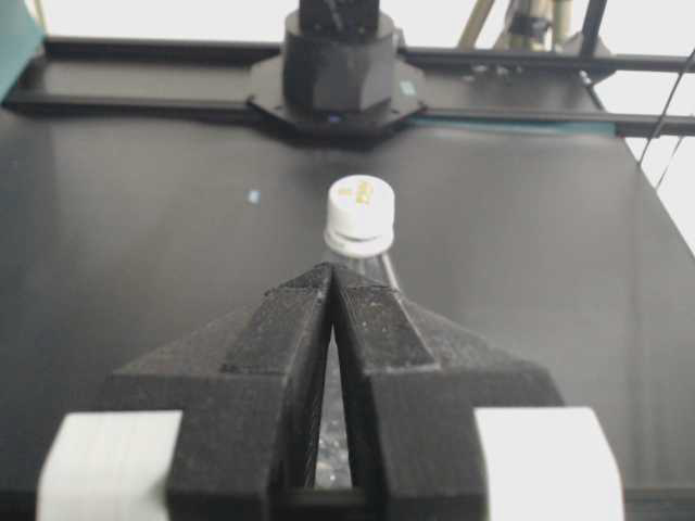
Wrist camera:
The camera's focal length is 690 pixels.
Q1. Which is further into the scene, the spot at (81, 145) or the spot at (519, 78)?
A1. spot at (519, 78)

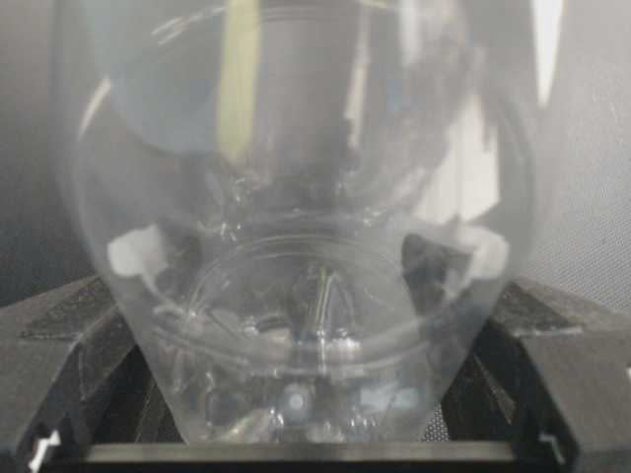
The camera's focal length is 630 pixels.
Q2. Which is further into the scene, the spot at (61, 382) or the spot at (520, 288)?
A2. spot at (520, 288)

